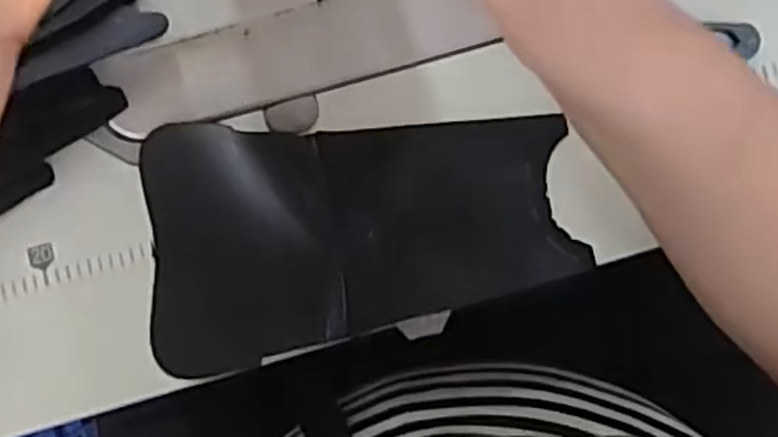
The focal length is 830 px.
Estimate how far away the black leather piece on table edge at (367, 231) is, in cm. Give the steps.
Opposite edges: (155, 277), (592, 249)
Physical size ≈ 20.1 cm
Size in pixels = √((592 − 155)² + (277 − 249)²) = 438 px
Depth = focal length × physical size ÷ size in pixels = 830 × 20.1 ÷ 438 = 38.1 cm
